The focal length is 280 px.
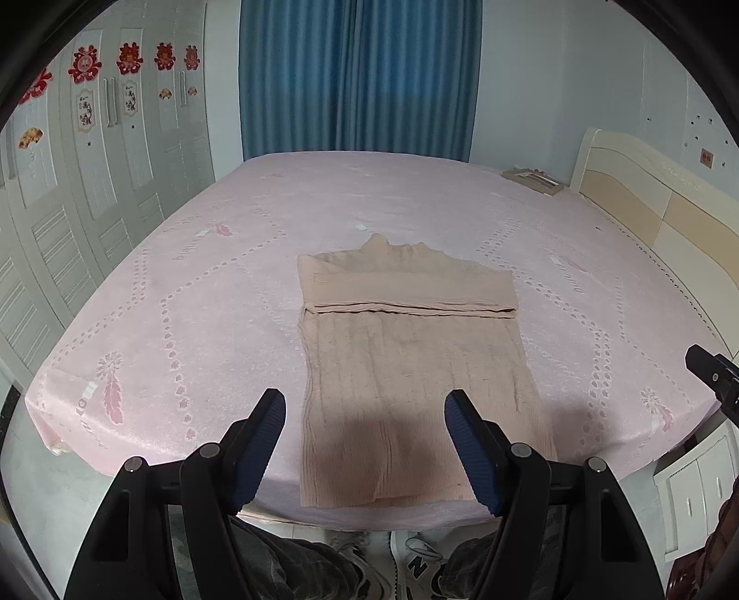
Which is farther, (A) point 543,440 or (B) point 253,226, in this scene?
(B) point 253,226

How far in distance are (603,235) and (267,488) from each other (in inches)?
59.19

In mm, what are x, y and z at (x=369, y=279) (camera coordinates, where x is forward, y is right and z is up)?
(495, 7, 74)

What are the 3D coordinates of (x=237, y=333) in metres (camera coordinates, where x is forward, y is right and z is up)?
(0.423, -0.203, -0.019)

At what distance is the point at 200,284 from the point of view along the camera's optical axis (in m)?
0.519

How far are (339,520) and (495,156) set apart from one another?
8.544ft

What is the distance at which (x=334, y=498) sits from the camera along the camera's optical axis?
0.845 ft

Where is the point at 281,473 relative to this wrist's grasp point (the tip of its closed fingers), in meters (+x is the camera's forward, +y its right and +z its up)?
(0.143, -0.093, -0.133)

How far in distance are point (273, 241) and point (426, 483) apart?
600 millimetres

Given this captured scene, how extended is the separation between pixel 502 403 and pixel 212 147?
281.8cm

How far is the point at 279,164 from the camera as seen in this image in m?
1.285

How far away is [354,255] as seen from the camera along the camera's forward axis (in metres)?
0.580

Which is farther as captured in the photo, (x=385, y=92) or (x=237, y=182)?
(x=385, y=92)

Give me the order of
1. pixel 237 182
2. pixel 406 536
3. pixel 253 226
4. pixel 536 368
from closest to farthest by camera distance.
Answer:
pixel 536 368, pixel 406 536, pixel 253 226, pixel 237 182

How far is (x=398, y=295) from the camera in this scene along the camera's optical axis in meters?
0.469

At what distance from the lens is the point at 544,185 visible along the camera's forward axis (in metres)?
1.315

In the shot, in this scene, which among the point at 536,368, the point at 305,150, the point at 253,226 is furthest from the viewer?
the point at 305,150

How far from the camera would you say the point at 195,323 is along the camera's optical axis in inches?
17.16

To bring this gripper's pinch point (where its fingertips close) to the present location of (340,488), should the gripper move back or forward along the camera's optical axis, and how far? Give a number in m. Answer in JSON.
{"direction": "forward", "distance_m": 0.134}

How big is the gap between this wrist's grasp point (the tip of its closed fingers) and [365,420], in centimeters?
20.6

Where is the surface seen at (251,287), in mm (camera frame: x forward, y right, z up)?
(511, -217, 65)

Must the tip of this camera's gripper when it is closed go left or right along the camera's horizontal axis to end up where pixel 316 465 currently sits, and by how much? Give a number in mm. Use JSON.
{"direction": "left", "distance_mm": 53}

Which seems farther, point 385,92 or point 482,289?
point 385,92

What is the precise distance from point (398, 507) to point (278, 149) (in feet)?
8.140

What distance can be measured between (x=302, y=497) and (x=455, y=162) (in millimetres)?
1812

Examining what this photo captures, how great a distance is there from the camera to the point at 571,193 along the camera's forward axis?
1407mm

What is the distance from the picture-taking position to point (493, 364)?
1.259 ft
